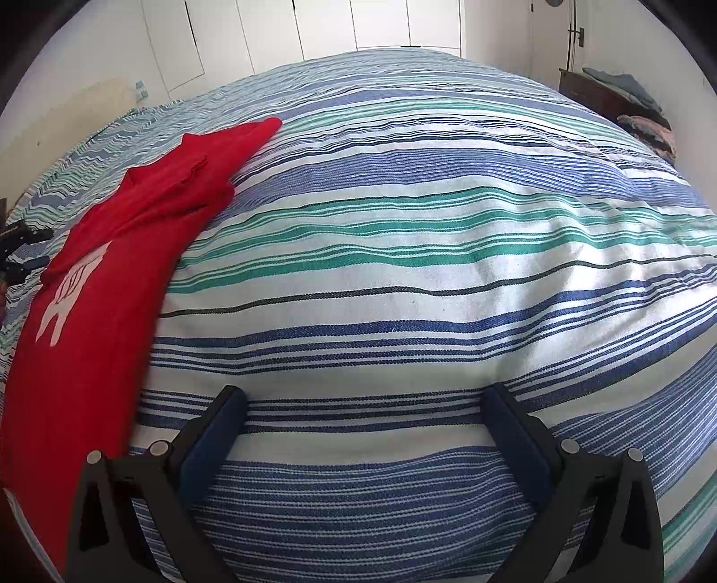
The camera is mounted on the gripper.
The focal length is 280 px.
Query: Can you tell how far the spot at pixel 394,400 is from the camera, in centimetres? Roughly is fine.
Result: 9 centimetres, roughly.
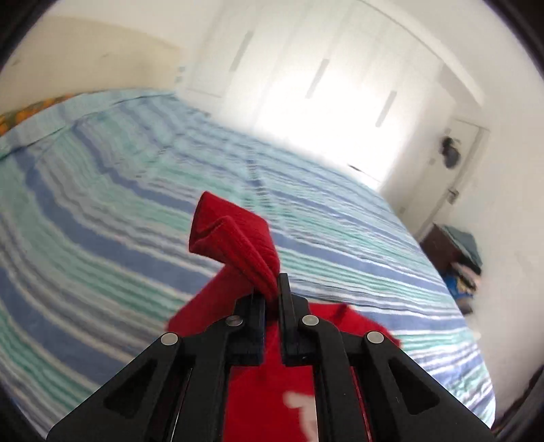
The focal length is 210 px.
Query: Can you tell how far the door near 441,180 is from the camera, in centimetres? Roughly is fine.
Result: 227 centimetres, roughly.
